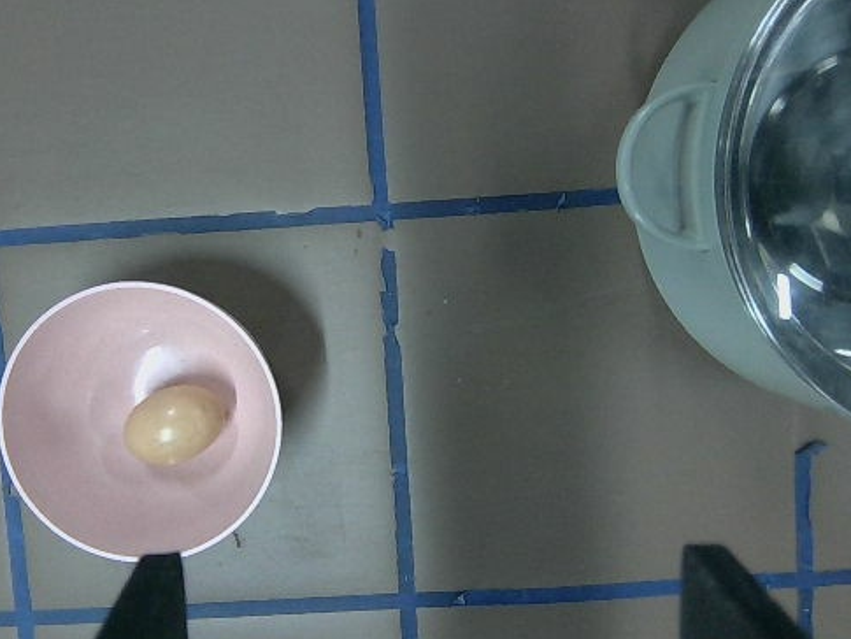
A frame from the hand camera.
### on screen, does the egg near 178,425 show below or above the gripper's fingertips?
Above.

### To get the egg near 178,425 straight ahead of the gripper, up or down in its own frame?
Down.

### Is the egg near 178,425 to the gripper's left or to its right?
Left.

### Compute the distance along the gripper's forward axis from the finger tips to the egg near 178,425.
11.3 inches.

